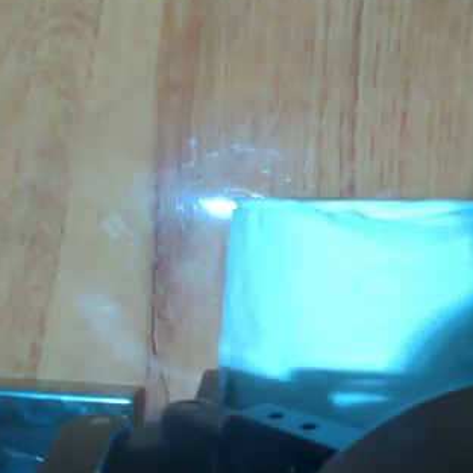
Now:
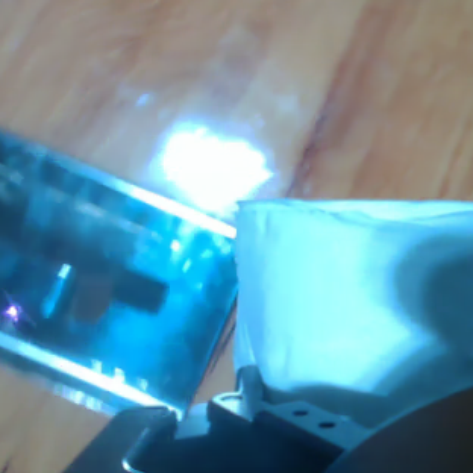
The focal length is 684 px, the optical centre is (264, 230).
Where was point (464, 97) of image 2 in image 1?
[302, 147]
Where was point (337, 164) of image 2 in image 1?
[191, 276]
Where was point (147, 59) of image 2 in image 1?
out of view
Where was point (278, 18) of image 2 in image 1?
[66, 141]
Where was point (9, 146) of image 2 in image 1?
out of view
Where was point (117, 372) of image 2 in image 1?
out of view
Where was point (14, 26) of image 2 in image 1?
out of view
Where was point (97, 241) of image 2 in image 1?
out of view
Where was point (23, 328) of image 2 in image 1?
out of view
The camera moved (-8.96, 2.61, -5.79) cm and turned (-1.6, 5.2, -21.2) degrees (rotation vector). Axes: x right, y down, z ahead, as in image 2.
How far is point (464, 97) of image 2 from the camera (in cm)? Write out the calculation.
In image 1: (302, 147)
Lens distortion: small
With the camera's turn undone = (302, 147) rotated by (1.6, -5.2, 21.2) degrees = (272, 136)
Shift in x = 272 - 464 = -192 px
Pixels from centre = 272 - 264 = 8 px
Depth = (focal length * move right - pixels from centre * move ahead) / shift = (684 * (-8.96) - 8 * (-5.79)) / (-192) = (-6128.64 - (-46.32)) / (-192) = -6082.32 / (-192) = 31.7 cm
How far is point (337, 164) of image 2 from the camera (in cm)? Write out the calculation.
In image 1: (191, 276)
Lens distortion: small
With the camera's turn undone = (191, 276) rotated by (1.6, -5.2, 21.2) degrees = (121, 216)
Shift in x = 121 - 337 = -216 px
Pixels from centre = 121 - 264 = -143 px
Depth = (focal length * move right - pixels from centre * move ahead) / shift = (684 * (-8.96) - (-143) * (-5.79)) / (-216) = (-6128.64 - 827.97) / (-216) = -6956.61 / (-216) = 32.2 cm
